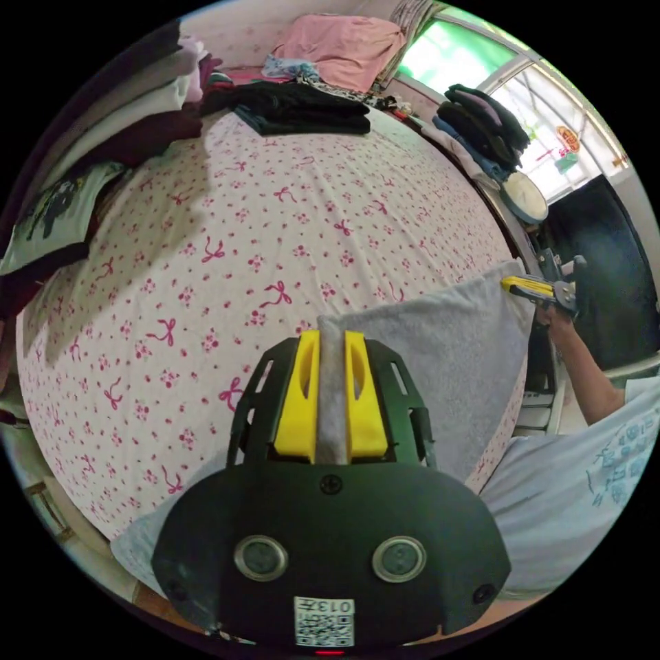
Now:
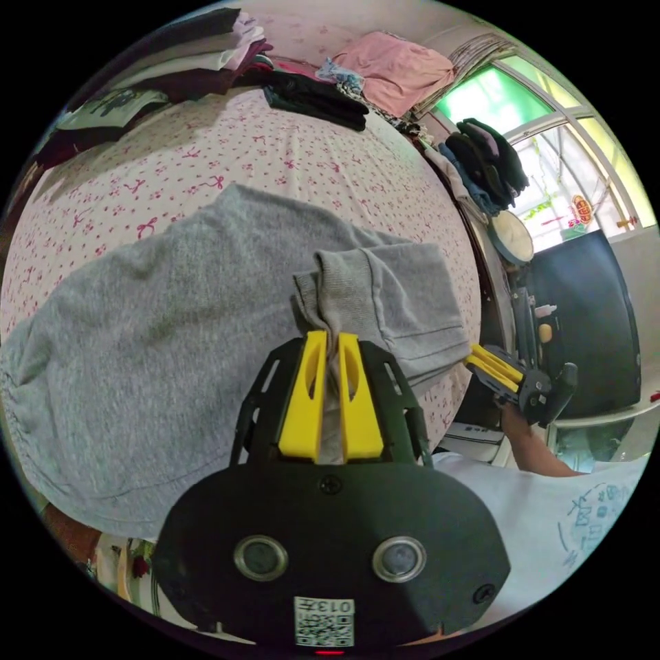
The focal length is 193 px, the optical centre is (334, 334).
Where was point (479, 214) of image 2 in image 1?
[492, 183]
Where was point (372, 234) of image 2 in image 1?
[452, 297]
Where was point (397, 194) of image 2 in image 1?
[437, 210]
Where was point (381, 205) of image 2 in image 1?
[434, 237]
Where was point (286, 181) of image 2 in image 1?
[352, 258]
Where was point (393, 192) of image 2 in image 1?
[433, 209]
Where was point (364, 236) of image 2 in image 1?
[451, 307]
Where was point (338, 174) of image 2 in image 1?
[388, 217]
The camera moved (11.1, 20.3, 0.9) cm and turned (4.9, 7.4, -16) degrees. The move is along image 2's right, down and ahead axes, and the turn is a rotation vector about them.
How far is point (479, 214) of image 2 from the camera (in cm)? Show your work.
Same point in image 1: (492, 183)
Lens distortion: too large to triangulate
Depth: about 81.2 cm
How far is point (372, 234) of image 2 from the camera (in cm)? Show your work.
Same point in image 1: (452, 297)
Lens distortion: too large to triangulate
Depth: about 33.2 cm
